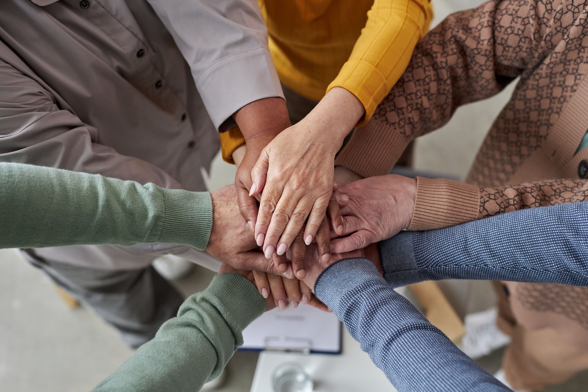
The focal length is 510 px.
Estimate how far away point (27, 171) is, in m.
0.597
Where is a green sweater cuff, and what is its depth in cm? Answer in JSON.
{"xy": [235, 299], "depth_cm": 71.2}
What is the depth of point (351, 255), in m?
0.726
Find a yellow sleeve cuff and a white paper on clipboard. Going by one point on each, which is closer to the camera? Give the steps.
Yellow sleeve cuff: pixel (230, 143), depth ≈ 79.0 cm
White paper on clipboard: pixel (294, 331), depth ≈ 99.4 cm
Compare the depths: 79.0 < 99.4
Closer to the camera: yellow sleeve cuff
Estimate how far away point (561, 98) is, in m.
0.732
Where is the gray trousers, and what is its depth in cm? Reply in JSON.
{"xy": [117, 295], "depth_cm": 100.7}
